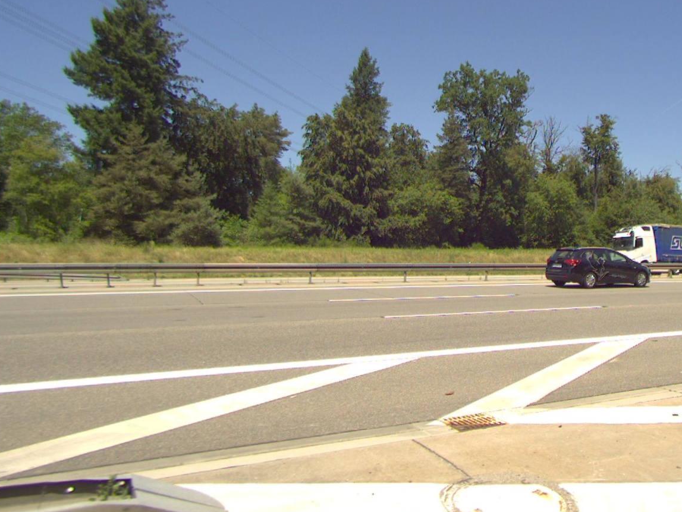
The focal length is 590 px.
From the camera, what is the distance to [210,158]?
2841 inches

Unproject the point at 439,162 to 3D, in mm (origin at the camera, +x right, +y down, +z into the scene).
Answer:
(12757, -11582, 74113)

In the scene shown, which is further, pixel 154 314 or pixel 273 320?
pixel 154 314

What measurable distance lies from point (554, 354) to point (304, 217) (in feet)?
197

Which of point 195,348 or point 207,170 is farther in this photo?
point 207,170

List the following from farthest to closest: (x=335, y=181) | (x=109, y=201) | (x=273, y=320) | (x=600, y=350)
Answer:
(x=335, y=181) → (x=109, y=201) → (x=273, y=320) → (x=600, y=350)

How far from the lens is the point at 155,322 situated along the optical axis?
10.8 metres

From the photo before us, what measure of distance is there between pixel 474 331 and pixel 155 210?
175 feet

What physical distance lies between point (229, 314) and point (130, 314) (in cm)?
175

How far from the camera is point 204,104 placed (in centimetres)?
7243

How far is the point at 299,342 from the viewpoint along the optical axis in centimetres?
845

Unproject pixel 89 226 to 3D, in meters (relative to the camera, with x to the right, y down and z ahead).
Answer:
(-22.76, -2.68, 58.22)

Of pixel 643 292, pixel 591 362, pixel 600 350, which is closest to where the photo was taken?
pixel 591 362

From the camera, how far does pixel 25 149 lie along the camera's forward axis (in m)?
54.1

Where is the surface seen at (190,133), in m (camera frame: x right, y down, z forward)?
(-17.63, -14.14, 73.32)

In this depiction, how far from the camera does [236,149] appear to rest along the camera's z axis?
76322 mm

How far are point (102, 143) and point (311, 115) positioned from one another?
2308 cm

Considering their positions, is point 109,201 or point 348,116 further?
point 348,116

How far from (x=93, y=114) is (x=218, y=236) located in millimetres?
16788

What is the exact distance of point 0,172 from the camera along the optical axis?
213ft

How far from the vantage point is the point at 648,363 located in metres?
7.10

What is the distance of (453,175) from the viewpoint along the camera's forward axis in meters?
72.8

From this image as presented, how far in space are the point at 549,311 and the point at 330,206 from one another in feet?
183
